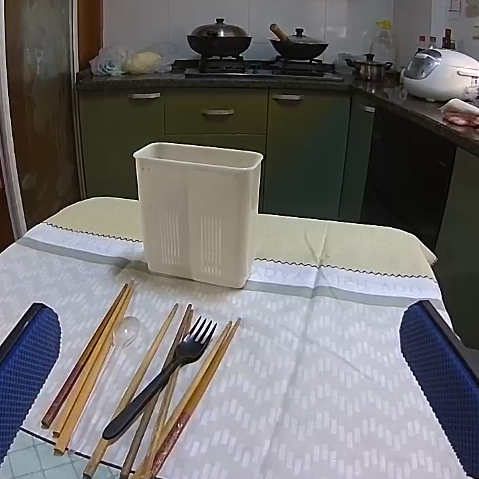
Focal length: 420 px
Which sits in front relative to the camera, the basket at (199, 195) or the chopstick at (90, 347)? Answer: The chopstick is in front.
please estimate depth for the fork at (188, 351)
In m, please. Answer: The camera is 0.399m from the fork at (188, 351).
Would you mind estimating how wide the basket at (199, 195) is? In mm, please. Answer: About 142mm across.
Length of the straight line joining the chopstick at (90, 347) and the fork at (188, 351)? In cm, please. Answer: Around 10.3cm, point to point.
